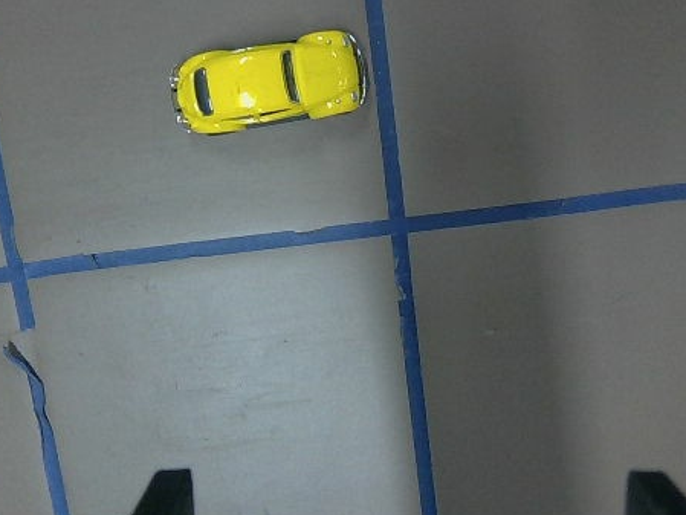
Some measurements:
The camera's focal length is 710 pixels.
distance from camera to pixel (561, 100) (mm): 420
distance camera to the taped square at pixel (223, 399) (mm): 462
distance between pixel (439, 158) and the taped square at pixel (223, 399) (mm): 207
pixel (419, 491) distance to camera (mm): 470
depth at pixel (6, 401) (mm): 467
